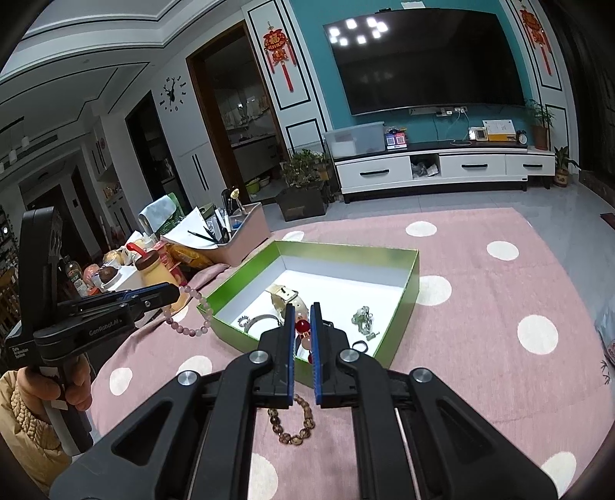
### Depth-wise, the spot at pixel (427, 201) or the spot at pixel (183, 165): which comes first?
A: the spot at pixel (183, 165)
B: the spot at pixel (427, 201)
B

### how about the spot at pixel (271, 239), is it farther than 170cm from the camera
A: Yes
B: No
B

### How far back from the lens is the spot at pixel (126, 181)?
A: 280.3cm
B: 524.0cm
A

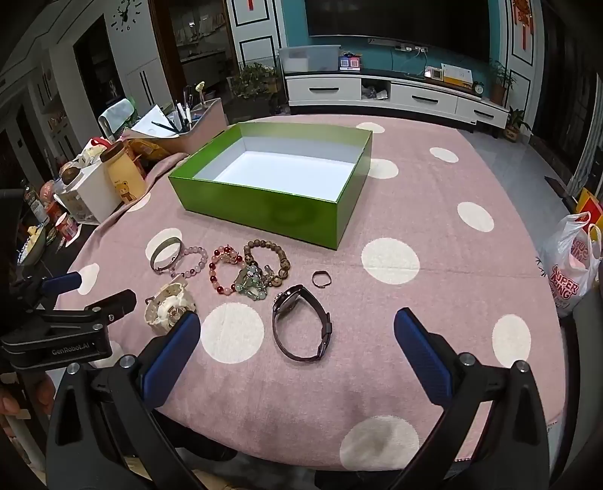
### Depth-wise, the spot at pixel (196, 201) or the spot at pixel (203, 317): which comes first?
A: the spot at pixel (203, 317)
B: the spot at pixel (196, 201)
A

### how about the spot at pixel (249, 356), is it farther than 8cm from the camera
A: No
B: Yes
B

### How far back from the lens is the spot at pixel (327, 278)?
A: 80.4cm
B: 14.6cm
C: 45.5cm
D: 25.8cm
D

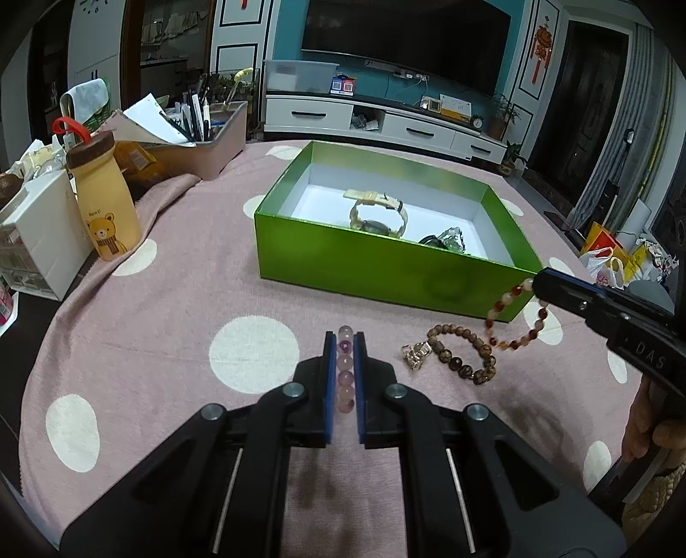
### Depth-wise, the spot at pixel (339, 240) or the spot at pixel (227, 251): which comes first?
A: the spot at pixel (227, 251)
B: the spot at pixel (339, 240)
B

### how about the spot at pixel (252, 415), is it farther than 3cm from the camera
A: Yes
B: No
A

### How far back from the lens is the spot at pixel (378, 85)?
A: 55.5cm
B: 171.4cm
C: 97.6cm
B

